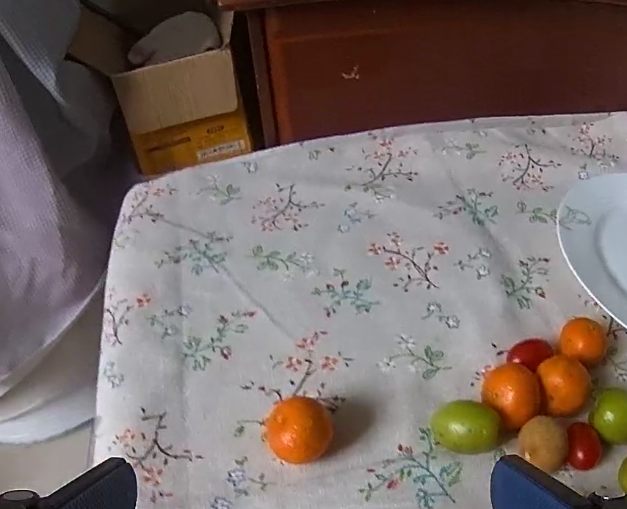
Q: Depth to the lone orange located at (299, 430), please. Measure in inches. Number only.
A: 9.8
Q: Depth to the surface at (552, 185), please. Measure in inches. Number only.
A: 16.6
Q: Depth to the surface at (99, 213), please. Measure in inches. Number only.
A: 22.7
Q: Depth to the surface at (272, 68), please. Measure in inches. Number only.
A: 16.8
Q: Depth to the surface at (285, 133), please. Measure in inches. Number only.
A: 18.2
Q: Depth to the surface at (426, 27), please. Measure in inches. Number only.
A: 16.2
